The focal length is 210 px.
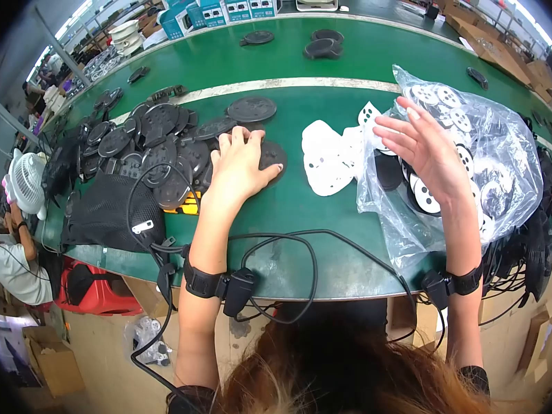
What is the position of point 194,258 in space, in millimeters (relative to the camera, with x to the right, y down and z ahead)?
(-101, 63, 244)

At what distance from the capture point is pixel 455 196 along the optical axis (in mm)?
173

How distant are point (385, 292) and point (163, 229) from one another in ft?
1.22

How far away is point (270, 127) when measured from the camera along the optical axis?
364 millimetres

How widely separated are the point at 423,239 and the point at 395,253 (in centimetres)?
6.3

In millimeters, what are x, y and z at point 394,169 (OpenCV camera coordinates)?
(194, -63, 307)

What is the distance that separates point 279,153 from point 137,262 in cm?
33.0

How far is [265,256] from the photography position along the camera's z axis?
0.30m

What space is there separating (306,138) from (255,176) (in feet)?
0.43

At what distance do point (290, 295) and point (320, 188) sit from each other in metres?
0.16

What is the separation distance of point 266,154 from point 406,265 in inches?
11.09

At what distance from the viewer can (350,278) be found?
0.904ft

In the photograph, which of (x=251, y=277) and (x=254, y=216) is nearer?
(x=251, y=277)

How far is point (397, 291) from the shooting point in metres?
0.26

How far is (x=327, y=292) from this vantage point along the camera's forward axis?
27.3 centimetres

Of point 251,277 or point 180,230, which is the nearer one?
point 251,277

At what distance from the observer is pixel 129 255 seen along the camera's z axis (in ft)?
1.09

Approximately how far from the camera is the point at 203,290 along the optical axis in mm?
239

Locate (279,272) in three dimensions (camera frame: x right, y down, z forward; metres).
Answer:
(0.005, 0.093, 0.291)

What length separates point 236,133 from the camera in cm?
29.0
